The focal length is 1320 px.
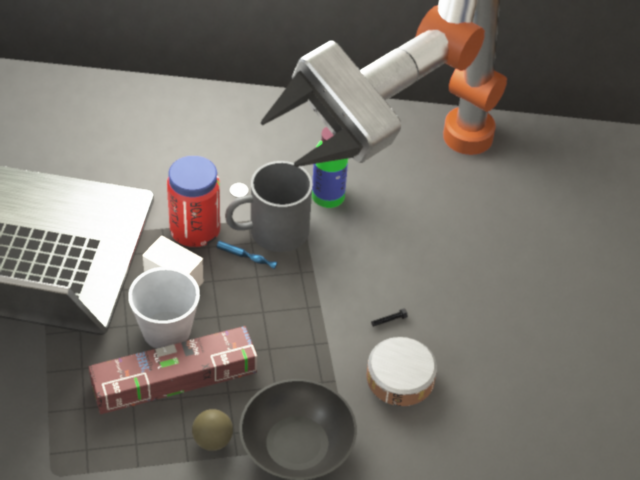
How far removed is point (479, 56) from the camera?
5.782ft

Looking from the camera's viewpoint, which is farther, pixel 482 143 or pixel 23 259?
pixel 482 143

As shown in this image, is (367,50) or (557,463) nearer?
(557,463)

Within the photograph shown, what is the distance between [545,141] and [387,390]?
52.4cm

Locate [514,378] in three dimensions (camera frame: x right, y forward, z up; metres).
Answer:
(0.244, 1.661, -0.174)

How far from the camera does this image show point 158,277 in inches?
65.29

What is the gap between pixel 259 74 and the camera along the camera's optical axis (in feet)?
6.865

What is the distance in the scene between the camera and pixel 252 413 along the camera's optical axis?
1580mm

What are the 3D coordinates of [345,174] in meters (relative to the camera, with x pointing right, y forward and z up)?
(0.035, 1.795, 0.089)

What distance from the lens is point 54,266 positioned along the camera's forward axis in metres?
1.727

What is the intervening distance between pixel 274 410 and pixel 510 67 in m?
0.724

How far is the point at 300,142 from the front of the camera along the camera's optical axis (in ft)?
6.259

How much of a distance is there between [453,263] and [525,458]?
12.02 inches

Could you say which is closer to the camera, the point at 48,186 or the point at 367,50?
the point at 48,186

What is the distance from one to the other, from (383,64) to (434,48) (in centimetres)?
6.7

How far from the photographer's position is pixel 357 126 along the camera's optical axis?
1423mm

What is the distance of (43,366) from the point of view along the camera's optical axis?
164.1cm
